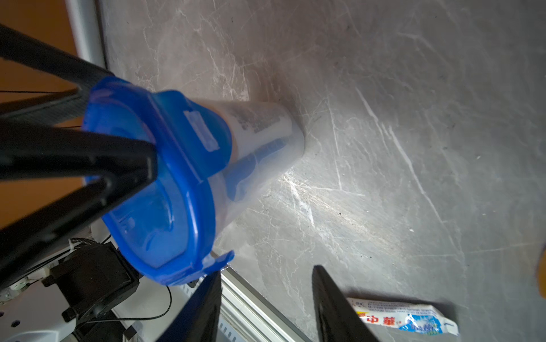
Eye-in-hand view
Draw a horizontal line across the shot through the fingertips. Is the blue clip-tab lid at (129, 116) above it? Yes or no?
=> yes
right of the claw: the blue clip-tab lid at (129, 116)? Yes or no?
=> no
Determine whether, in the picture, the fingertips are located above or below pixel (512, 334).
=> above
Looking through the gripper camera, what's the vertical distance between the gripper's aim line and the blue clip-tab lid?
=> 7.2 cm up
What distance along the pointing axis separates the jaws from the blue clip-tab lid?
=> 0.6 cm
